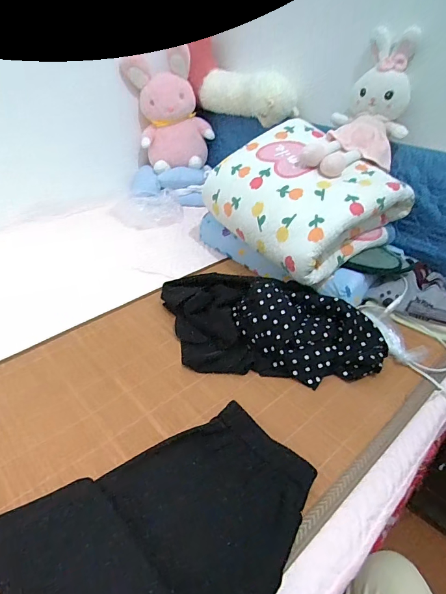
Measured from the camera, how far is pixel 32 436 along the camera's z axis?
618 mm

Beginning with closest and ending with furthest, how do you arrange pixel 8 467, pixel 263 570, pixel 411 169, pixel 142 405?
pixel 263 570, pixel 8 467, pixel 142 405, pixel 411 169

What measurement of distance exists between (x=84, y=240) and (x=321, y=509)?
0.961 metres

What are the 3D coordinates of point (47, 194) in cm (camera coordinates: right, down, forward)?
(-53.1, -31.1, 118.1)

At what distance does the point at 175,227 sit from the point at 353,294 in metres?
0.575

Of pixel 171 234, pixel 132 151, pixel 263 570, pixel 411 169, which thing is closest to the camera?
pixel 263 570

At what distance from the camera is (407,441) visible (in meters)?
0.648

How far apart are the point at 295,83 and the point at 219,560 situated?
3.811 ft

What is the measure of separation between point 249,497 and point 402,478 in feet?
0.846

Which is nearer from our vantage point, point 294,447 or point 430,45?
point 294,447

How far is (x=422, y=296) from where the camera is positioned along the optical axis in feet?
2.809

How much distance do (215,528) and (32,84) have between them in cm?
113.0

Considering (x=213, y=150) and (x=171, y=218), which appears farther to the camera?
(x=213, y=150)

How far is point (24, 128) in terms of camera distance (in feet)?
3.512

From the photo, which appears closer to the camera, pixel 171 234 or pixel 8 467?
pixel 8 467

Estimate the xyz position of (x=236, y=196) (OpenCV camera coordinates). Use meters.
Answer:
(0.033, -0.236, 0.914)

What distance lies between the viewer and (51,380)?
2.331 ft

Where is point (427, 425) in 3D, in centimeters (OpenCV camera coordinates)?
(35.5, 22.3, 67.7)

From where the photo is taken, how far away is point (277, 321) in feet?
2.429

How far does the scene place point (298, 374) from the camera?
2.365 ft

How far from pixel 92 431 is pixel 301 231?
0.540m

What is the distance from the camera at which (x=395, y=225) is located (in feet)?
3.392

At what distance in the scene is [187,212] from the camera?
1278mm
